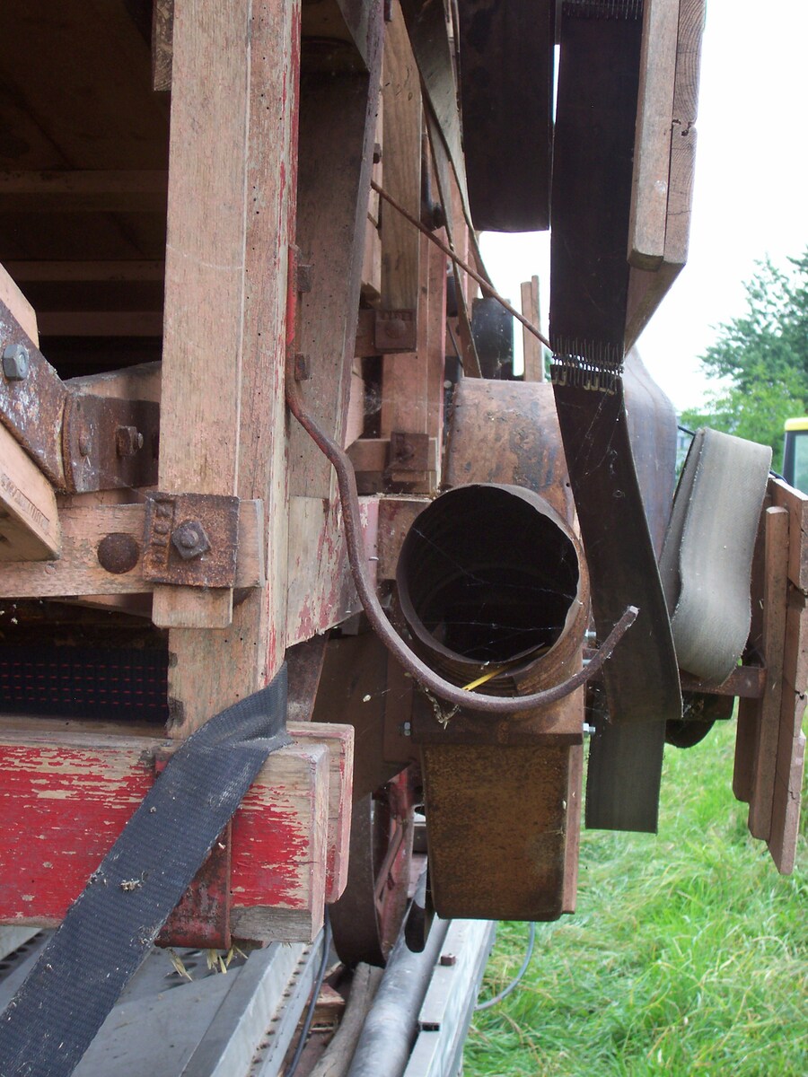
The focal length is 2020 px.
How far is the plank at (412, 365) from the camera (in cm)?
262.0
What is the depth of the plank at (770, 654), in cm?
218.0
